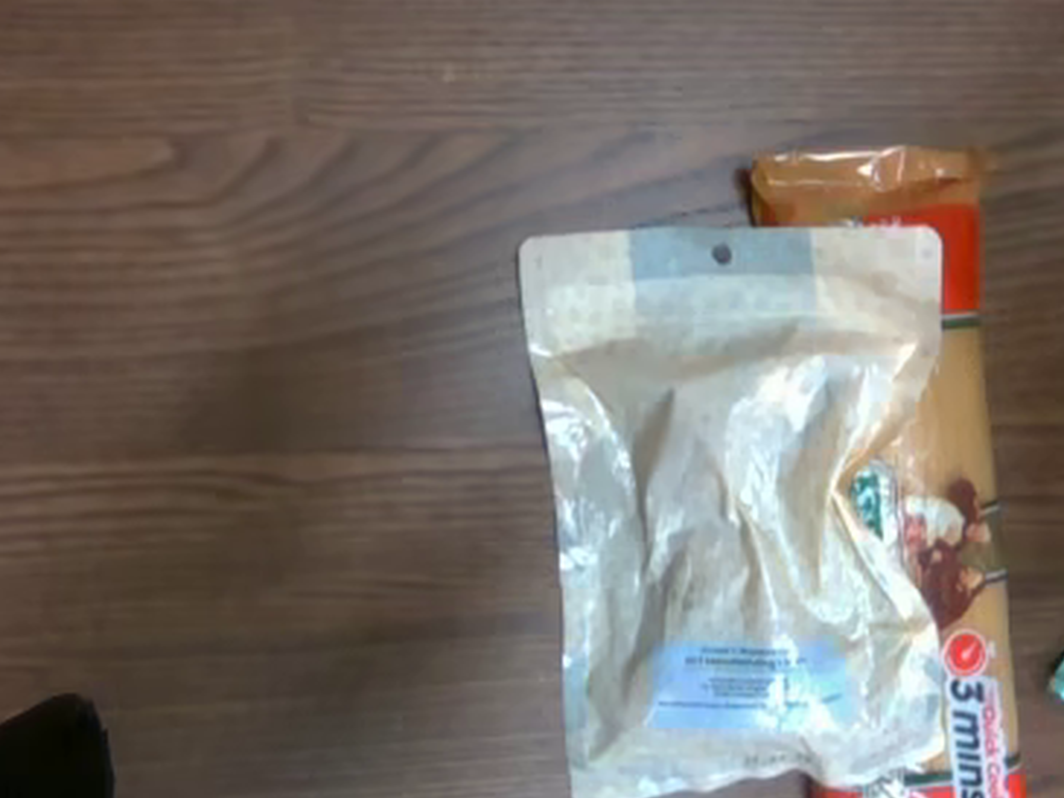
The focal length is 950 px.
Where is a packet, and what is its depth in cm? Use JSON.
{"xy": [736, 345], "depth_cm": 35.4}
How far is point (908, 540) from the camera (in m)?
0.36
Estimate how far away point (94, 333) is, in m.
0.36
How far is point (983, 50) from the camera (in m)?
0.40
